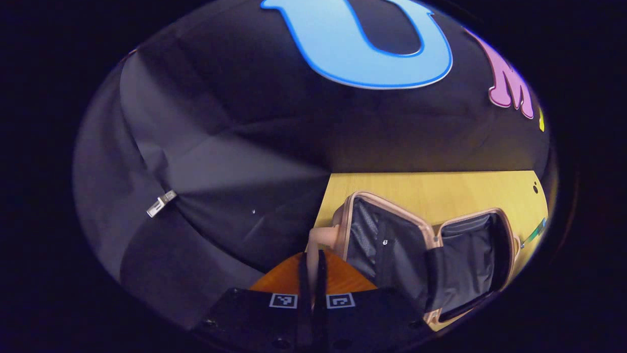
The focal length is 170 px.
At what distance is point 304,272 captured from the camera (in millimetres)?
97

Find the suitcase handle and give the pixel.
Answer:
[321,238]

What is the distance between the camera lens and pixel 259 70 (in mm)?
252

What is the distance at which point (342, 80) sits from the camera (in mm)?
240

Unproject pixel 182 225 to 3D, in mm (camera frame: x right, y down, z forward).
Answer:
(-359, 150, 315)

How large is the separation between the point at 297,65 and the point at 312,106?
0.111m

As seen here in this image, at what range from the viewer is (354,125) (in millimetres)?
354

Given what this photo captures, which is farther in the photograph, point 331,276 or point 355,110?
point 355,110

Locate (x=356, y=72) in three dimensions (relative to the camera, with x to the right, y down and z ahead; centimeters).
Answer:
(7.6, -20.9, 22.2)

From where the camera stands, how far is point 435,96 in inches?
9.04

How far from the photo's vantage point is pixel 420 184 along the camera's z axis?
426mm

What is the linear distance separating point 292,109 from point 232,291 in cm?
36.9

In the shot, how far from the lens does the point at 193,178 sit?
0.341 metres

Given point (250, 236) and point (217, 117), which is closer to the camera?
point (217, 117)

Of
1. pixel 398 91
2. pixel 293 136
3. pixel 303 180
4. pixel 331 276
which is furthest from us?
pixel 303 180

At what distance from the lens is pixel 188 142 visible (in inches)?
12.63

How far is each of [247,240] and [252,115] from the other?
0.431m

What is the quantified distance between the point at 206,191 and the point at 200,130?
7.38 inches
